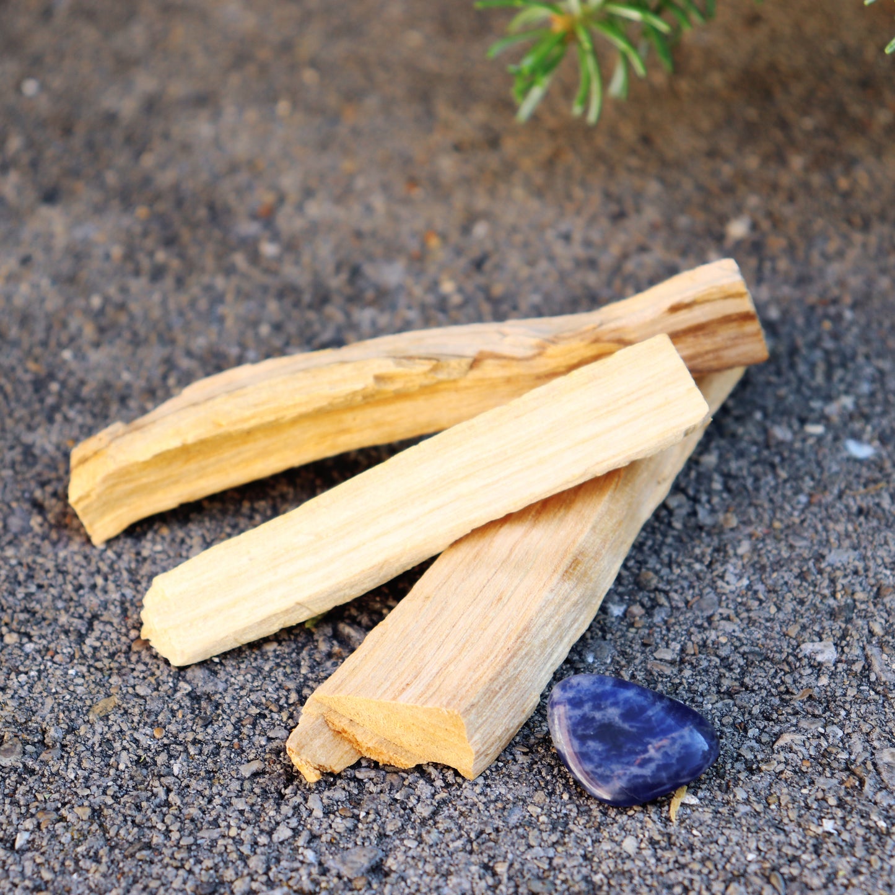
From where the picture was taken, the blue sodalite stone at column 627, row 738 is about 17.6cm away.
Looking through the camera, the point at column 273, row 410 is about 20.4cm away.
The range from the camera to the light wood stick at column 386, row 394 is 20.6cm.
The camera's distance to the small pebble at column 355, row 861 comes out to 17.3cm.
